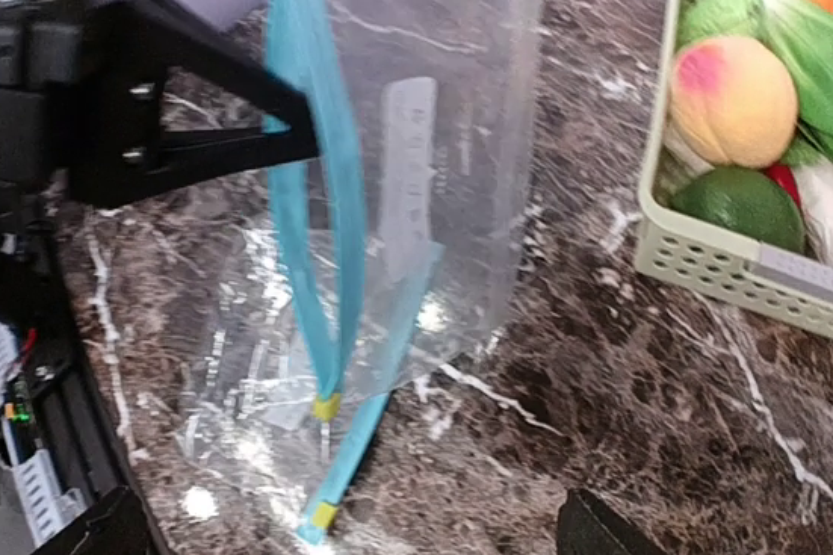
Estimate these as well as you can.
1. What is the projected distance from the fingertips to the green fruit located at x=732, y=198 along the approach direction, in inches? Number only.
5.8
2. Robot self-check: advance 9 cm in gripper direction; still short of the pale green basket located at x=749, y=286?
Yes
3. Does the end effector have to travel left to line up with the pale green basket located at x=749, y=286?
No
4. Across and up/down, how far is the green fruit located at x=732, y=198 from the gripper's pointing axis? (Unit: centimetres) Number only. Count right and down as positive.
[19.5, -2.4]
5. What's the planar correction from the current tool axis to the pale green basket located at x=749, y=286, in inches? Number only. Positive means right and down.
[8.4, 0.8]
